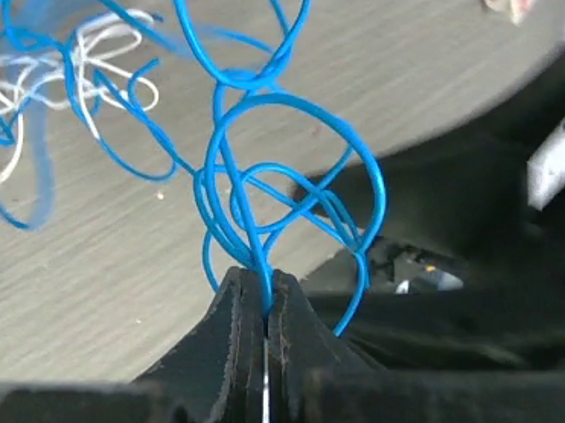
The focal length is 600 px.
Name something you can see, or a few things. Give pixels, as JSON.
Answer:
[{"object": "blue wire", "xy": [244, 32]}, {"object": "white wire", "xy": [31, 85]}]

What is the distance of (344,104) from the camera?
1.355 ft

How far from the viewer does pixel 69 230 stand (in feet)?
0.963

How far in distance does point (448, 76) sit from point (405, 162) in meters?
0.303

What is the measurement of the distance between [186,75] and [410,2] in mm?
197

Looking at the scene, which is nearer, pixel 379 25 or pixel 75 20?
pixel 75 20

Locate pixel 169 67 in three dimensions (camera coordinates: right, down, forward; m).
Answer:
(-0.057, -0.073, 0.301)

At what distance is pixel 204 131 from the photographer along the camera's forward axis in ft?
1.089

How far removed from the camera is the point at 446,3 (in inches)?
17.97

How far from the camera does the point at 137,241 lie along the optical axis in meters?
0.327

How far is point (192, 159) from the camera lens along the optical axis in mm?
334

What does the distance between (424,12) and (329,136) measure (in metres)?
0.122

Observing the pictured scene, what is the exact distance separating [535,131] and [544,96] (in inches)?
0.51

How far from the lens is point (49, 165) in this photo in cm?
27.3

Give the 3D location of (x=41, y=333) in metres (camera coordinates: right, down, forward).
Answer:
(-0.123, 0.063, 0.304)

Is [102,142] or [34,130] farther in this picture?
[102,142]

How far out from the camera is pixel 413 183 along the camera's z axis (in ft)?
0.752

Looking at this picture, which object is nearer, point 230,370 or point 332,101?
point 230,370
